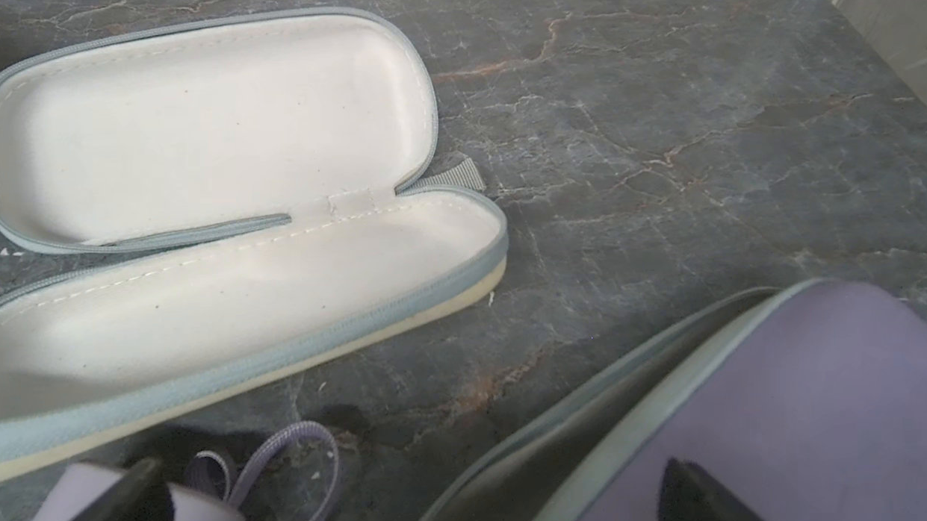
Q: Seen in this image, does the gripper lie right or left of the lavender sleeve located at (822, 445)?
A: Left
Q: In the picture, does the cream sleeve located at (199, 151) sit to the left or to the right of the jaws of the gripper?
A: Left
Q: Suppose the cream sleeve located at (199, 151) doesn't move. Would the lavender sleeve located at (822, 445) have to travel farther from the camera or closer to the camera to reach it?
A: Farther
